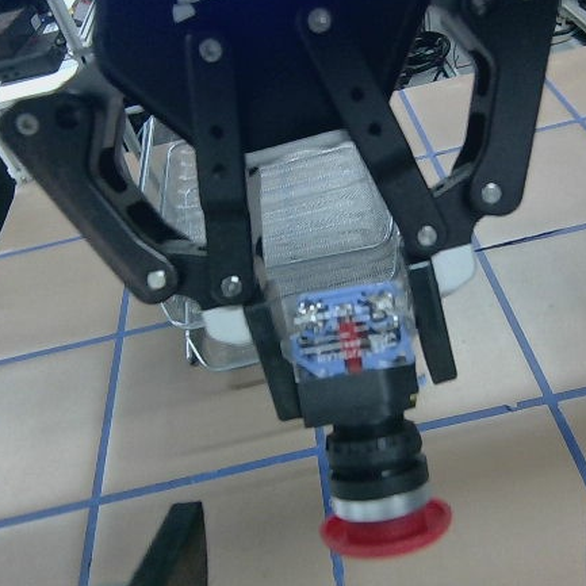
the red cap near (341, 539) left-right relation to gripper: left
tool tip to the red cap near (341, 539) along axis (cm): 10
